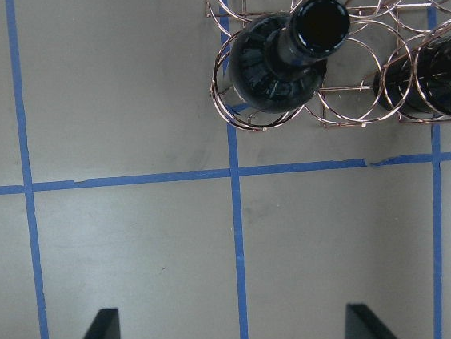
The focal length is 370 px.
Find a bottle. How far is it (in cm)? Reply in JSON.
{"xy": [279, 53], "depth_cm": 21.4}
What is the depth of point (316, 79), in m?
0.263
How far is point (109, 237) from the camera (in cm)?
44.3
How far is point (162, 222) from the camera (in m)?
0.441
